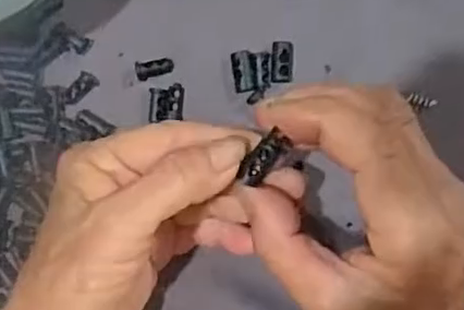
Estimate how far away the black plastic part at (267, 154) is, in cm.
24.3
